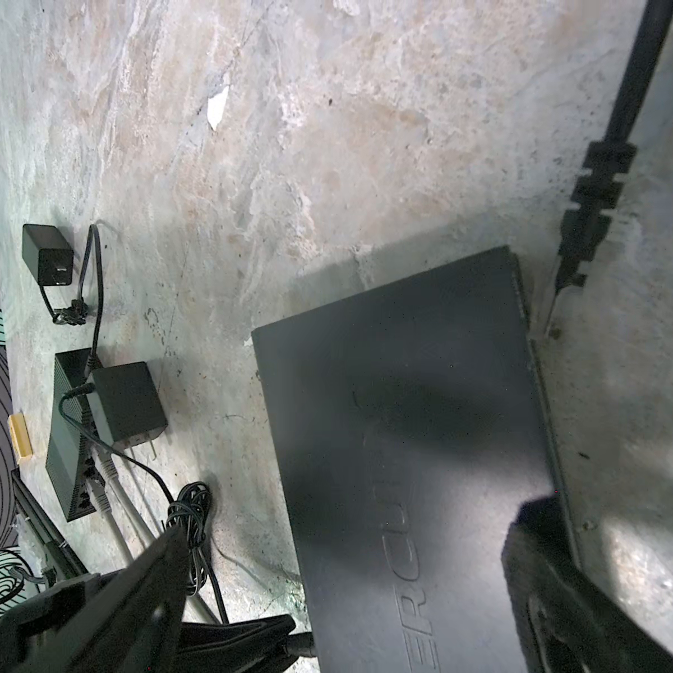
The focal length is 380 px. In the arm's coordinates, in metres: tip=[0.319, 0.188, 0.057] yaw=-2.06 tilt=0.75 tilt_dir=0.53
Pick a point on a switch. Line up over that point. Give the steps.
Switch: at (405, 436)
Spot straight below the gripper: (404, 493)
Gap right in the picture ≈ 0.001 m
Gap up in the picture ≈ 0.017 m
Picture right, in the arm's axes = (cos(yaw), sin(yaw)) = (cos(-2.06), sin(-2.06)) = (-0.470, -0.883)
Picture up, in the arm's axes = (-sin(yaw), cos(yaw)) = (0.883, -0.470)
Move = gap right × picture right + gap up × picture up = 0.001 × (-0.470, -0.883) + 0.017 × (0.883, -0.470) = (0.015, -0.009) m
New position = tip + move = (0.319, 0.188) + (0.015, -0.009) = (0.334, 0.179) m
Distance to move = √(0.015² + (-0.009)²) = 0.017 m
Lined up before the move (within 0.02 m)? 0.017 < 0.02, so yes
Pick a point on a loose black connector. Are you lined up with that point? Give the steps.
Loose black connector: at (595, 192)
Spot straight below the gripper: (404, 493)
Gap right in the picture ≈ 0.045 m
Gap up in the picture ≈ 0.082 m
Picture right, in the arm's axes = (cos(yaw), sin(yaw)) = (cos(-2.06), sin(-2.06)) = (-0.470, -0.883)
Picture up, in the arm's axes = (-sin(yaw), cos(yaw)) = (0.883, -0.470)
Move = gap right × picture right + gap up × picture up = 0.045 × (-0.470, -0.883) + 0.082 × (0.883, -0.470) = (0.051, -0.078) m
New position = tip + move = (0.319, 0.188) + (0.051, -0.078) = (0.370, 0.110) m
Distance to move = √(0.051² + (-0.078)²) = 0.093 m
Lined up (within 0.02 m)? 0.093 ≥ 0.02, so no
